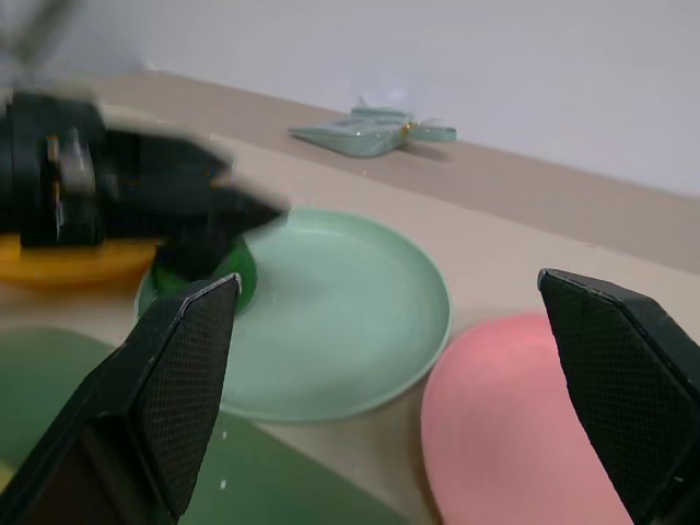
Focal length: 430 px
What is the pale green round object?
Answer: A plate
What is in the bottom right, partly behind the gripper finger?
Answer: A pink plate
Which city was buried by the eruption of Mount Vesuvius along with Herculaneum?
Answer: Pompeii was buried along with Herculaneum in 79 AD.
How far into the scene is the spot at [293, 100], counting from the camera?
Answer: 67.2 centimetres.
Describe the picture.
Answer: Black gripper parts reach over a table with a pale green plate, a pink plate, a darker green surface, and a small tied bag near the wall.
